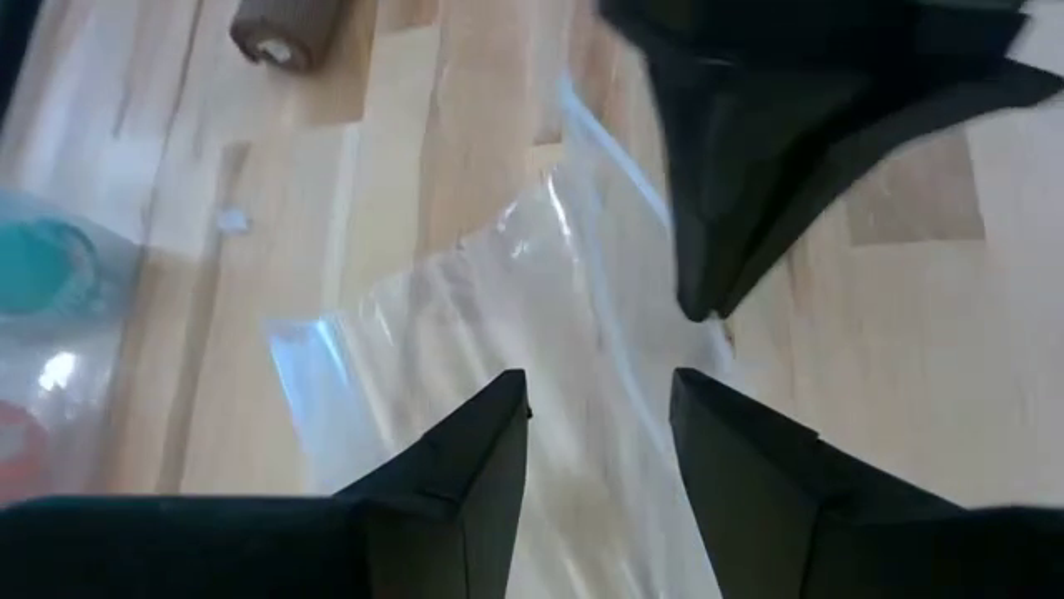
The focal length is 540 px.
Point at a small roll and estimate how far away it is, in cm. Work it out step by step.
Pixel: (283, 30)
Edge pixels: (231, 35), (331, 35)
Span in pixels = 331 − 231 = 100 px
Real span ≈ 4.9 cm
Distance = focal length × real span / span in pixels = 540 × 4.9 / 100 = 26.5 cm
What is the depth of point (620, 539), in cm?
19.4
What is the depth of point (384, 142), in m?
0.27
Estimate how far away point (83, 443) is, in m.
0.26
